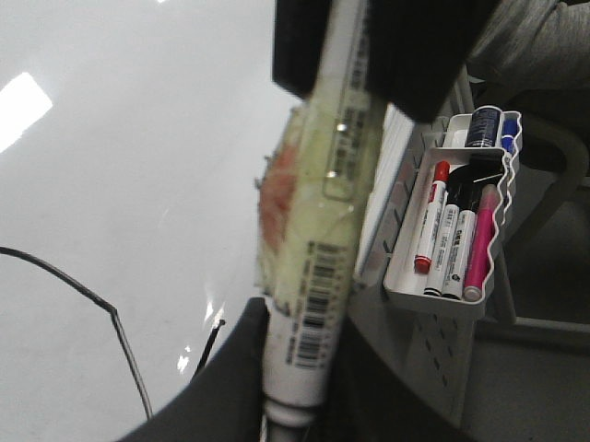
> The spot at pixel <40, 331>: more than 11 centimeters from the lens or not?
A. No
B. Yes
B
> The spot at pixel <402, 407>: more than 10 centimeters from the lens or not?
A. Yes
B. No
B
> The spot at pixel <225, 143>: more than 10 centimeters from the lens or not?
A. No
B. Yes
B
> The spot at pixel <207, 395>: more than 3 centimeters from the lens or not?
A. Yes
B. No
A
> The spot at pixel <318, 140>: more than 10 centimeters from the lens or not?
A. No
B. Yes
A
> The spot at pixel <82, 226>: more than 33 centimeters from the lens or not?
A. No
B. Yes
A
